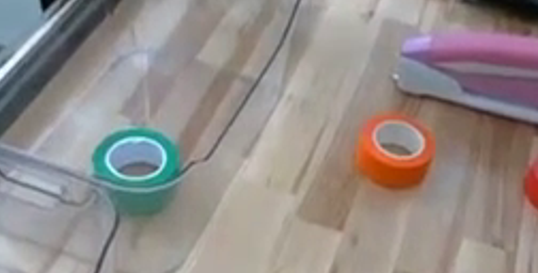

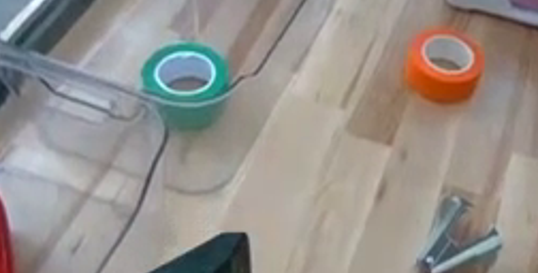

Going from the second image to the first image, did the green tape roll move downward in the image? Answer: yes
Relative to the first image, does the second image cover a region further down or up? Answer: down
